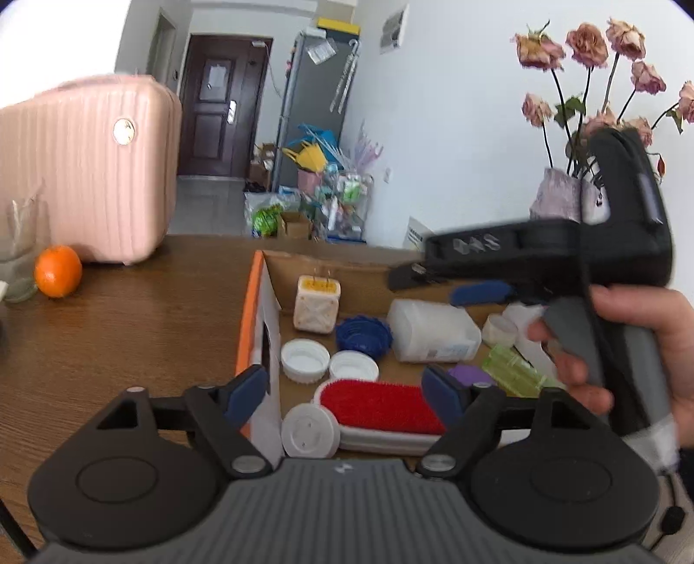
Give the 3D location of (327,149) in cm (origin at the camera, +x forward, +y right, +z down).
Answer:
(226.0, -13.2, -104.9)

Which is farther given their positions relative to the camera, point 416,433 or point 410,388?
point 410,388

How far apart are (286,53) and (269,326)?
459.9cm

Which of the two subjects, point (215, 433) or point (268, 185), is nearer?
point (215, 433)

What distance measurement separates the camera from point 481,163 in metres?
1.06

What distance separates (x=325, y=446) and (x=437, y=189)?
4.395 ft

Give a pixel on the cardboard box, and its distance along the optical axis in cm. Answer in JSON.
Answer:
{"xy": [256, 313], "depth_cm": 21.9}

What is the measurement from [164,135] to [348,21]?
137.47 inches

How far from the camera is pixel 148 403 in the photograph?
8.0 cm

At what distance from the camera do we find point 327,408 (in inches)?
8.01

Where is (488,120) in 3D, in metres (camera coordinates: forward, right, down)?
(1.002, 0.532, -0.631)

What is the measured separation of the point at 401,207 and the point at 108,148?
1.50 metres

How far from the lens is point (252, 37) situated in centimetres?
321.6

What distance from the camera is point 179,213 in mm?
2735

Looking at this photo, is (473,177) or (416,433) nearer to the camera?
(416,433)

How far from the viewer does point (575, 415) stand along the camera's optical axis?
72 mm

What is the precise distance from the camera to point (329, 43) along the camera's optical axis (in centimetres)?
222.6

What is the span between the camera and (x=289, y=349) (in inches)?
10.35
